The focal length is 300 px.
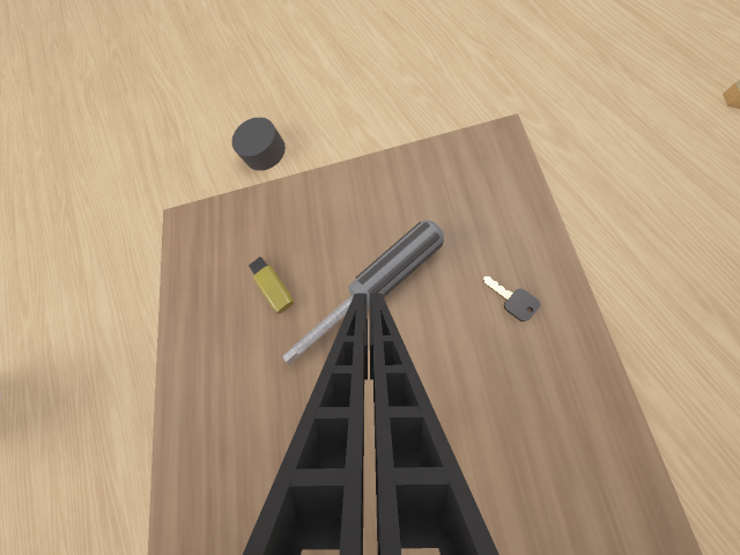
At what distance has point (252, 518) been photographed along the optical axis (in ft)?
0.655

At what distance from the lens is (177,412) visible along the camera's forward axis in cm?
22.9

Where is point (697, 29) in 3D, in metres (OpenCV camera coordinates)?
(0.263, -0.199, 0.243)

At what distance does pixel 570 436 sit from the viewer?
181mm

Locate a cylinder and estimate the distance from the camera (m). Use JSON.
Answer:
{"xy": [258, 143], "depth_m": 0.264}

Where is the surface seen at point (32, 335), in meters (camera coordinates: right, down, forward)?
(-0.306, 0.053, 0.275)

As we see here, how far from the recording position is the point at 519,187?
23.1 centimetres

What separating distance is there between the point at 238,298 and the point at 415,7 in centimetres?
33.2

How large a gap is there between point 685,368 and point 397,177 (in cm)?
22.7

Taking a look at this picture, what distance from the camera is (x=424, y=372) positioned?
0.675ft

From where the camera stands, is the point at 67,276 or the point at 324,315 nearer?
the point at 324,315

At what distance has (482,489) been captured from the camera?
182mm

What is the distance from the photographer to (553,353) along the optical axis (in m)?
0.195

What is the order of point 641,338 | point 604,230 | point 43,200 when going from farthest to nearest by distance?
point 43,200 → point 604,230 → point 641,338

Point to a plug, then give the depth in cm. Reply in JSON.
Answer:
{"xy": [271, 286], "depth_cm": 23.5}

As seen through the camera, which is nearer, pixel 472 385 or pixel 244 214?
pixel 472 385

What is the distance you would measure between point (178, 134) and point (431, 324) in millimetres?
319

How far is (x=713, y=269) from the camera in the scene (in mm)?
194

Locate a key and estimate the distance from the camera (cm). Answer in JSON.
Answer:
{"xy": [516, 301], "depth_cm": 20.5}

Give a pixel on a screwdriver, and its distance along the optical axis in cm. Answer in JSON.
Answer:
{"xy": [379, 278], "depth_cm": 20.7}

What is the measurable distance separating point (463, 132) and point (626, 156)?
120mm
